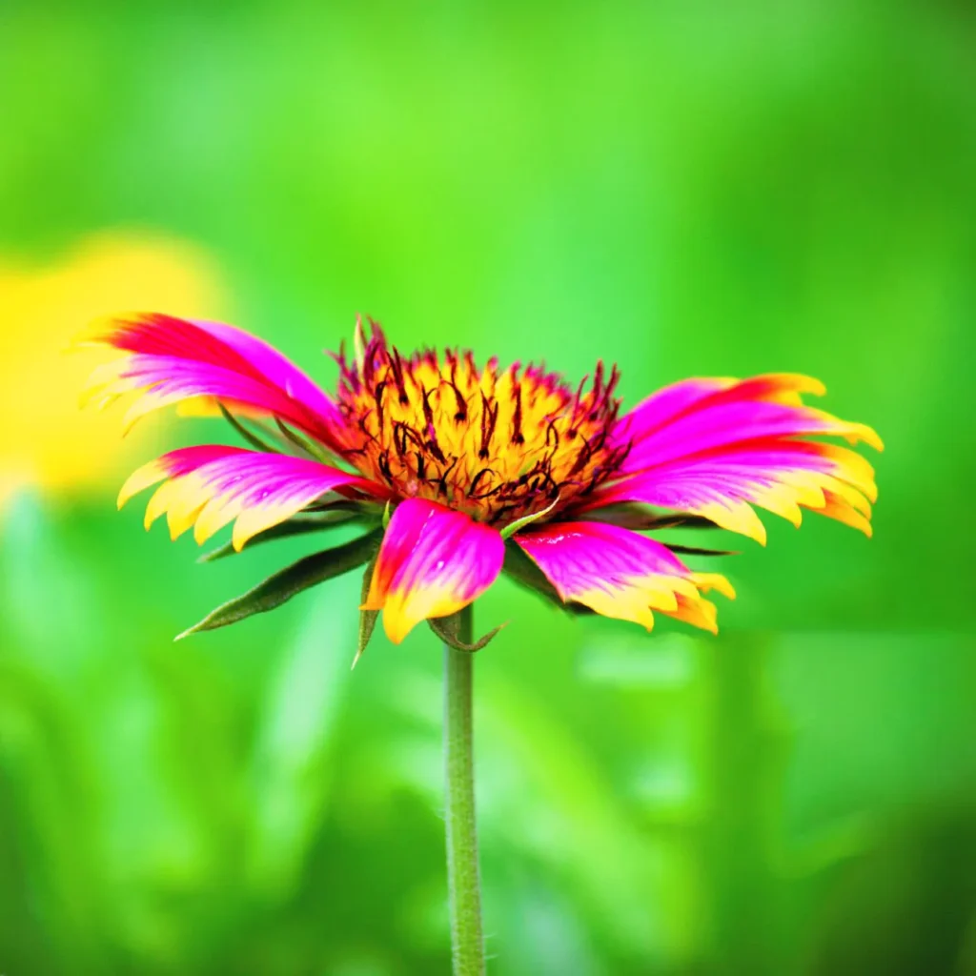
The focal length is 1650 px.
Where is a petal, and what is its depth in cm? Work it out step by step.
Pixel: (742, 456)
Edge pixels: (616, 438), (870, 468)
Size in the image = √((870 − 616)² + (468 − 438)²) = 256 px
True size ≈ 2.1 cm
Distance from the camera = focal length × true size / size in the image = 1650 × 2.1 / 256 = 13.5 cm
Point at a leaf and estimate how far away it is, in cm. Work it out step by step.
Pixel: (291, 581)
Edge pixels: (175, 639), (380, 537)
Size in the image = √((380 − 175)² + (639 − 537)²) = 229 px
True size ≈ 1.6 cm
Distance from the camera = focal length × true size / size in the image = 1650 × 1.6 / 229 = 11.5 cm
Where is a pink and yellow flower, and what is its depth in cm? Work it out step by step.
Pixel: (482, 465)
Edge pixels: (90, 396), (868, 506)
Size in the image = √((868 − 90)² + (506 − 396)²) = 786 px
True size ≈ 6.2 cm
Distance from the camera = focal length × true size / size in the image = 1650 × 6.2 / 786 = 13.0 cm
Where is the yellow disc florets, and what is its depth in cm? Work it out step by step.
Pixel: (477, 431)
Edge pixels: (339, 405), (622, 456)
Size in the image = √((622 − 339)² + (456 − 405)²) = 288 px
True size ≈ 2.3 cm
Distance from the camera = focal length × true size / size in the image = 1650 × 2.3 / 288 = 13.2 cm
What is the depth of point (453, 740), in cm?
12.0
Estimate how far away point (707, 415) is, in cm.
14.5
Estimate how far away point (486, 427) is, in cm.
13.0
